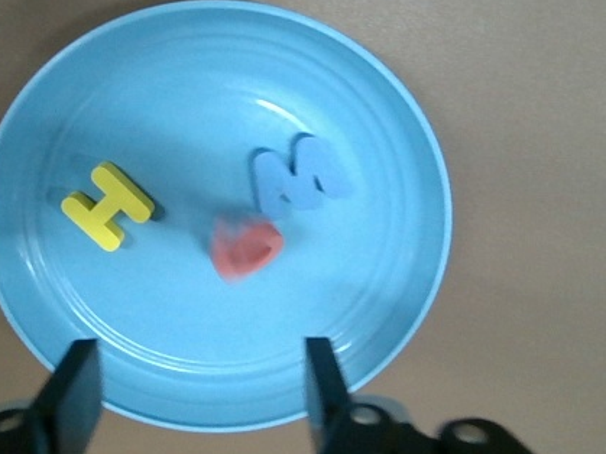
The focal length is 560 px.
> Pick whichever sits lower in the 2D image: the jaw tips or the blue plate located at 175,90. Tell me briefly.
The jaw tips are lower in the 2D image.
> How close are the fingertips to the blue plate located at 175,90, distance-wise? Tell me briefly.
The blue plate located at 175,90 is located 4.5 inches from the end effector's fingertips.
